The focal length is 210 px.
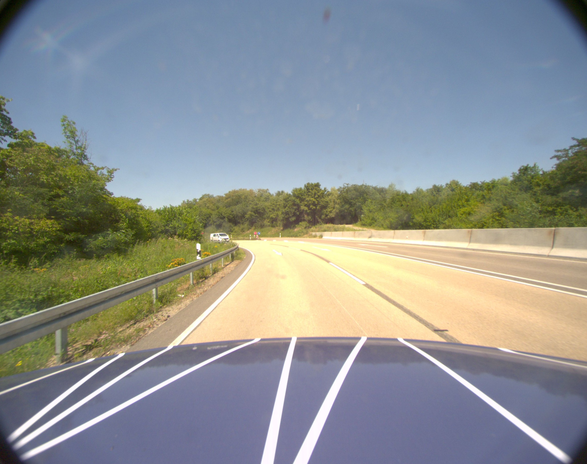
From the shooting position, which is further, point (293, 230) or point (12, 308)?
point (293, 230)

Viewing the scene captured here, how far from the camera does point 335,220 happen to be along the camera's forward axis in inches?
2800

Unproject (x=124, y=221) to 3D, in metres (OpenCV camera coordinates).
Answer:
(-14.25, -1.08, 17.26)

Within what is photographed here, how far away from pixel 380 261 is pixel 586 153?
77.5ft

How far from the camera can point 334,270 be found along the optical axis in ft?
27.4

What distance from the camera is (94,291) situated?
204 inches

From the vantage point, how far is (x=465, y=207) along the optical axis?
105 ft

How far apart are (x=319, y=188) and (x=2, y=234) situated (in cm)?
4899

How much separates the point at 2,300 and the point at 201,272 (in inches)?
169

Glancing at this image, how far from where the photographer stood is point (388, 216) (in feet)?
149

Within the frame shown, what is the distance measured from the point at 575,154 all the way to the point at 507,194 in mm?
10797

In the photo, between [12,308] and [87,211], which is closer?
[12,308]

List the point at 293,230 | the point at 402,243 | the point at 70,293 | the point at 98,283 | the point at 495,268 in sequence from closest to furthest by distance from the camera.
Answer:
the point at 70,293
the point at 98,283
the point at 495,268
the point at 402,243
the point at 293,230

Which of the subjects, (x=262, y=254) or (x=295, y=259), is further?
(x=262, y=254)

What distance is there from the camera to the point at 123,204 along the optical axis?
17443mm

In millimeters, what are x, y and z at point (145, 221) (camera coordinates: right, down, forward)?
(-14509, -1234, 20124)

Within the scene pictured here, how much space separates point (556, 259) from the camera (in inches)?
312

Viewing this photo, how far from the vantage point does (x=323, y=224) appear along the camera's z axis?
4835 centimetres

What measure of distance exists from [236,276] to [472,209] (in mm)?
34692

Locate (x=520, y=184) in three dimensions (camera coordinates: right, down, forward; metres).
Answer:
(28.15, -6.17, 25.63)

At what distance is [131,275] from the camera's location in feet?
24.7

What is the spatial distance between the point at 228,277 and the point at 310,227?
46.3 metres

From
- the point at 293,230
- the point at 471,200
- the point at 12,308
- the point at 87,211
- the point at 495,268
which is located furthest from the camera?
the point at 293,230
